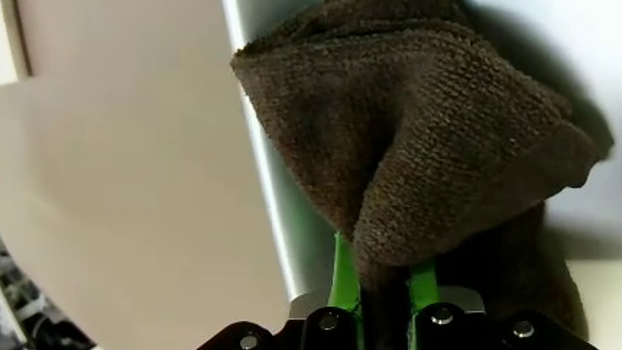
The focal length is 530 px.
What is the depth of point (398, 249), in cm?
11.4
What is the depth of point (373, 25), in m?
0.12
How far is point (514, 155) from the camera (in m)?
0.11
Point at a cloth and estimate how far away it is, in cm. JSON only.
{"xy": [424, 143], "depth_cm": 11.1}
